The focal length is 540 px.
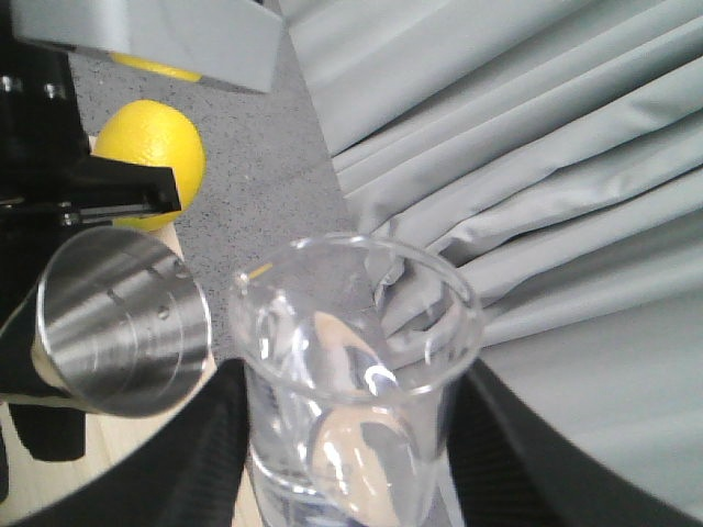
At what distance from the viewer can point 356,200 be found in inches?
27.09

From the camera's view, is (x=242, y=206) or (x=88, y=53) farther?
(x=242, y=206)

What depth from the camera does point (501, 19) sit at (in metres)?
0.601

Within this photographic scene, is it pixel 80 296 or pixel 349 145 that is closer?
pixel 80 296

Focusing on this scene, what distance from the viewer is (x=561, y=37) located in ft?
1.964

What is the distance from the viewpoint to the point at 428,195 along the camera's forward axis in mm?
663

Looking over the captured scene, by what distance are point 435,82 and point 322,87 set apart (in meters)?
0.156

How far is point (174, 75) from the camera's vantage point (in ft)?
0.388

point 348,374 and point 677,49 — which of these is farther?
point 677,49

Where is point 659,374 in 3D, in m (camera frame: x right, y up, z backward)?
(0.317, -0.129, -0.566)

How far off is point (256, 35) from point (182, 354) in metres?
0.080

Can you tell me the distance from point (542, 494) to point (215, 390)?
0.186 feet

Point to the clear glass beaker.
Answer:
(352, 363)

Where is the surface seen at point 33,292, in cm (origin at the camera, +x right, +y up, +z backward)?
(-6.6, -0.8, -11.1)

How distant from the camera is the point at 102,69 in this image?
413mm

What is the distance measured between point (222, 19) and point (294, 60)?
630 mm

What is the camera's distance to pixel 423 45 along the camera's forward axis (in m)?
0.644

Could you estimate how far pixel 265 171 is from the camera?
560mm
